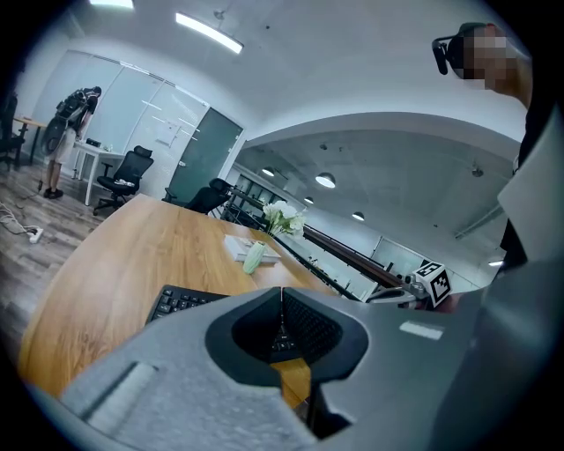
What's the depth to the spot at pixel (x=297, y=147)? Approx. 3.90 meters
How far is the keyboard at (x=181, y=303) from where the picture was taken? Approx. 0.21 meters
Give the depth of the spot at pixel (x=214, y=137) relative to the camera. Approx. 2.35 meters
